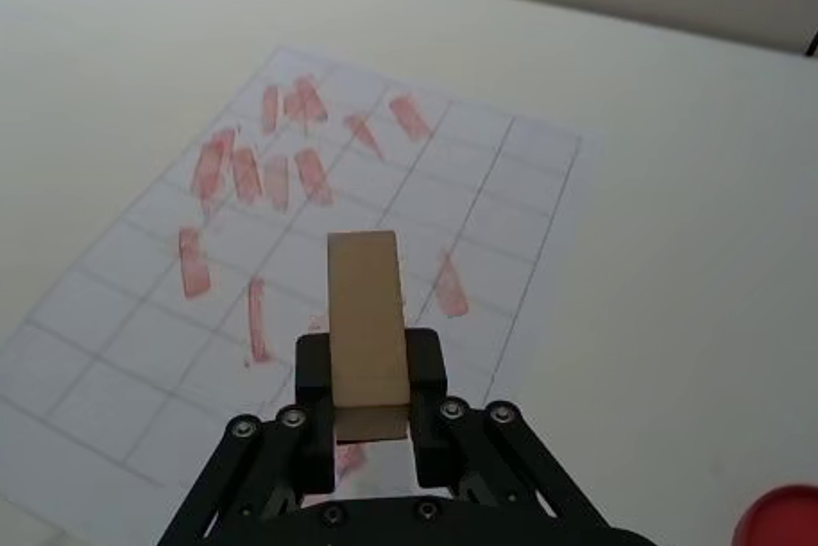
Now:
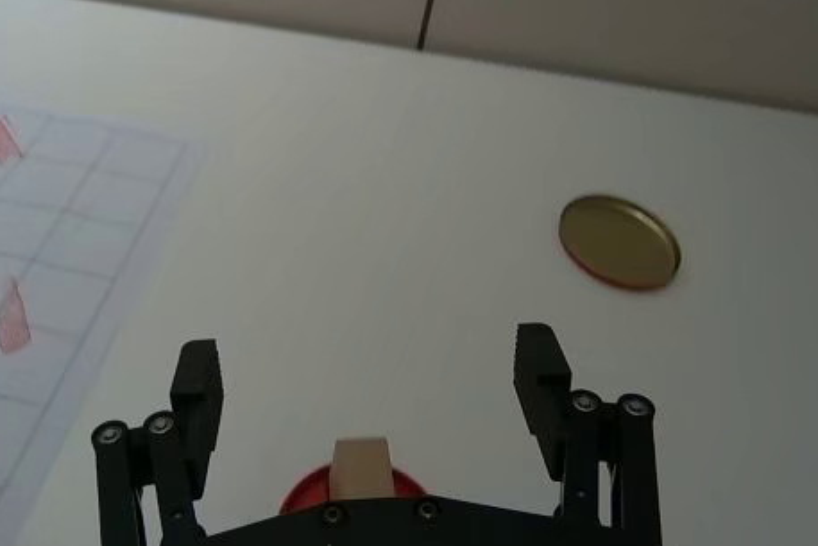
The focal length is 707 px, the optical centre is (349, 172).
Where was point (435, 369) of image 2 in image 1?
out of view
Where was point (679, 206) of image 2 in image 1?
out of view
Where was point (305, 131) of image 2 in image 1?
[699, 134]
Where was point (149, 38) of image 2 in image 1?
[528, 28]
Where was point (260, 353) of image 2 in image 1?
[687, 355]
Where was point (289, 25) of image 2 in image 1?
[662, 22]
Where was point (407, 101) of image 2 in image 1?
[804, 110]
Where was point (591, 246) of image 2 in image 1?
out of view
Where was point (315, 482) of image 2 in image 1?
[769, 495]
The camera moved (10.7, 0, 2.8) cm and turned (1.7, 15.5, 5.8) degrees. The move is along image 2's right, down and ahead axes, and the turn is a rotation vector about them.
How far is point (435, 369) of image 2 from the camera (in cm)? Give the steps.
Same point in image 1: out of view, so can't triangulate
Depth: about 30.9 cm
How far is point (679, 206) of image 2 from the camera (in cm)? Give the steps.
Same point in image 1: out of view, so can't triangulate
Depth: about 40.1 cm
